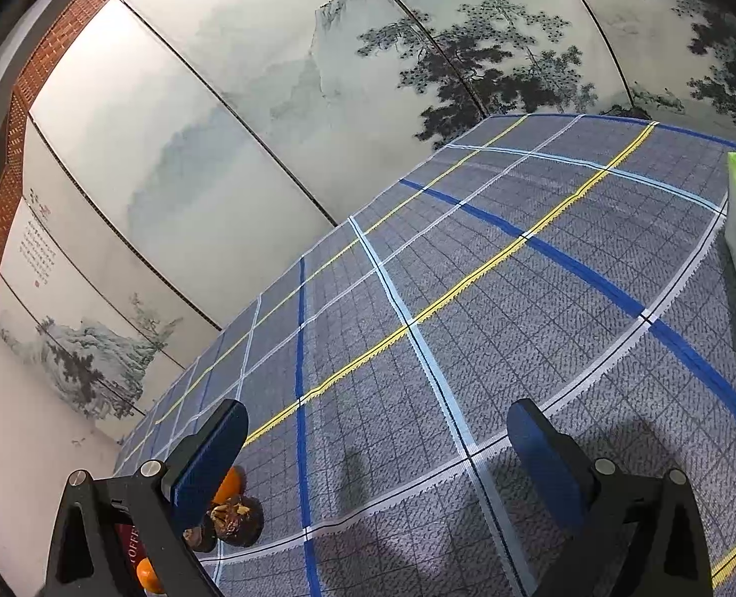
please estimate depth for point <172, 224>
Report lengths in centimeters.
73.3 cm

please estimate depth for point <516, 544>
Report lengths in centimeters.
7.5 cm

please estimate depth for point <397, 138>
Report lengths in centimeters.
68.3 cm

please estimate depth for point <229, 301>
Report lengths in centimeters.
87.7 cm

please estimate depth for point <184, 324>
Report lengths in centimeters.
94.5 cm

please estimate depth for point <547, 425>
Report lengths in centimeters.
7.7 cm

